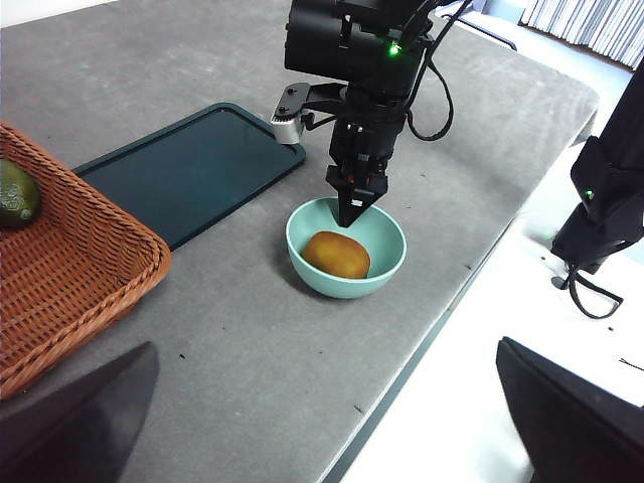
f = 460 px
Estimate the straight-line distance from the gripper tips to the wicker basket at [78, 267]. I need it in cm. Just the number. 38.6
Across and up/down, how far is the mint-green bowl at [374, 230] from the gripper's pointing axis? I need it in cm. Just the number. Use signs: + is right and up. 4.7, -8.7
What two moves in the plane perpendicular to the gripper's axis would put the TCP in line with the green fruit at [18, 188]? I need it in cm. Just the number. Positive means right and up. -28.7, -3.1
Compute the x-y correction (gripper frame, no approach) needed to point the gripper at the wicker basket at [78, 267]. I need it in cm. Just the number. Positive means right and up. -23.5, -10.1
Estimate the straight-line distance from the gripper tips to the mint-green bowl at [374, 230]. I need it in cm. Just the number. 36.6
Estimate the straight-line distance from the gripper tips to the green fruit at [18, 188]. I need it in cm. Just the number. 42.2
